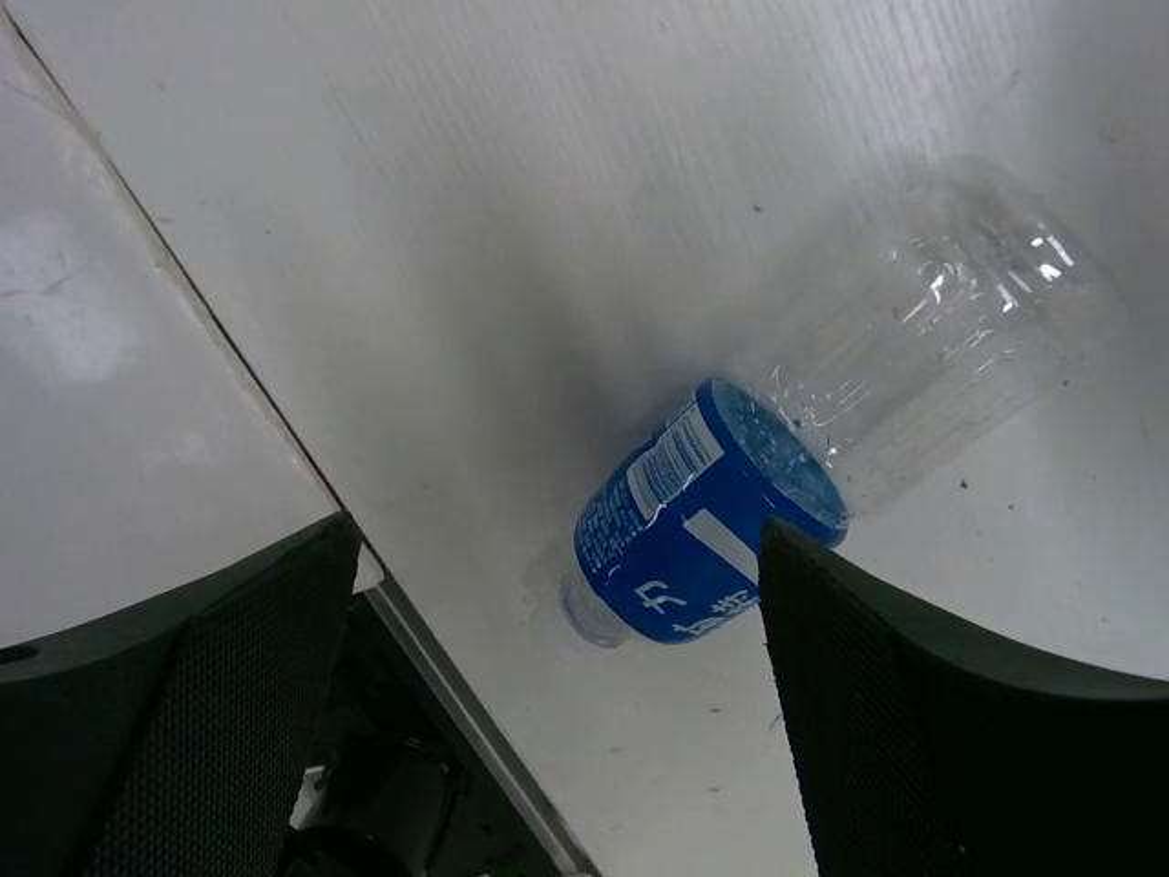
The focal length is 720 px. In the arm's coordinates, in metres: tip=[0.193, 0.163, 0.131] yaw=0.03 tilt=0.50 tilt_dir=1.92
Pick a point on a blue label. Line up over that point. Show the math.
Blue label: at (667, 538)
Where the gripper would land: (625, 363)
Error right in the picture: about 0.021 m
Error up in the picture: about -0.035 m
Picture right, in the arm's axes = (cos(yaw), sin(yaw)) = (cos(0.03), sin(0.03)) = (1.000, 0.030)
Picture up, in the arm's axes = (-sin(yaw), cos(yaw)) = (-0.030, 1.000)
Move = error right * picture right + error up * picture up = 0.021 * (1.000, 0.030) + (-0.035) * (-0.030, 1.000) = (0.022, -0.034) m
Goal = tip + move = (0.193, 0.163) + (0.022, -0.034) = (0.215, 0.129) m
Distance to move = sqrt(0.022^2 + (-0.034)^2) = 0.040 m
Already lined up (within 0.02 m)? 0.040 >= 0.02, so no
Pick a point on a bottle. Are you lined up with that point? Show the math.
Bottle: at (943, 300)
Where the gripper would land: (625, 363)
Error right in the picture: about 0.102 m
Error up in the picture: about 0.029 m
Picture right, in the arm's axes = (cos(yaw), sin(yaw)) = (cos(0.03), sin(0.03)) = (1.000, 0.030)
Picture up, in the arm's axes = (-sin(yaw), cos(yaw)) = (-0.030, 1.000)
Move = error right * picture right + error up * picture up = 0.102 * (1.000, 0.030) + 0.029 * (-0.030, 1.000) = (0.101, 0.032) m
Goal = tip + move = (0.193, 0.163) + (0.101, 0.032) = (0.294, 0.195) m
Distance to move = sqrt(0.101^2 + 0.032^2) = 0.106 m
Lined up (within 0.02 m)? 0.106 >= 0.02, so no
